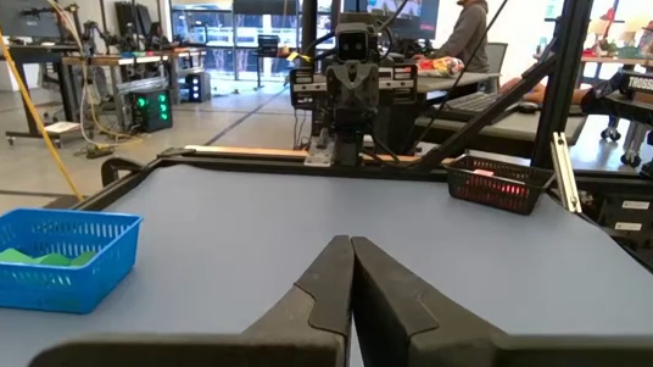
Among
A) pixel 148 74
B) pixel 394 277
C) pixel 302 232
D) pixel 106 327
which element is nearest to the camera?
pixel 394 277

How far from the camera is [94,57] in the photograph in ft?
13.561

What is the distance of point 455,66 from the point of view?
1.280 metres

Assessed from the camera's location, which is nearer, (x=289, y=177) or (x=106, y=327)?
(x=106, y=327)

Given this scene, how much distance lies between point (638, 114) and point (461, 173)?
42.3 centimetres

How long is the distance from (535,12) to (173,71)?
4.443 m

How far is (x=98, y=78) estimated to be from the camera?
4593 millimetres

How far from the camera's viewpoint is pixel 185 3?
511.8 centimetres

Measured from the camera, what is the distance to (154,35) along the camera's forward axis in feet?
15.907

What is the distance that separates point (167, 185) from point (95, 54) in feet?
14.450

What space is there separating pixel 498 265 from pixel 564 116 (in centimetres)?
39.4

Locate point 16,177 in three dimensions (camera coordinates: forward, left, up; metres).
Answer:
(3.069, 2.489, 0.049)

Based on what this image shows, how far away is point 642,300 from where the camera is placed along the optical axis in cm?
41.8

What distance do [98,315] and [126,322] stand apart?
0.032 metres

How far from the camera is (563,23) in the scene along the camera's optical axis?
2.230 ft

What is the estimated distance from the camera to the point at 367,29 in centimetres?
60.8

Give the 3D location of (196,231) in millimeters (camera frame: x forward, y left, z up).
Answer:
(528, 176, -64)

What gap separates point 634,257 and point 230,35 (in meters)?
5.452

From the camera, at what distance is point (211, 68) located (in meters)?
5.509

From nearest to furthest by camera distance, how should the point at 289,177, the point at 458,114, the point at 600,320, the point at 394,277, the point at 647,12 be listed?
the point at 394,277 → the point at 600,320 → the point at 289,177 → the point at 458,114 → the point at 647,12

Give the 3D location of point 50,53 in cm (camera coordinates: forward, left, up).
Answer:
(385.0, 275.7, 130.1)

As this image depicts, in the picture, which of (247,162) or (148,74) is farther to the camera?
(148,74)

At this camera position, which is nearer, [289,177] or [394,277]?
[394,277]
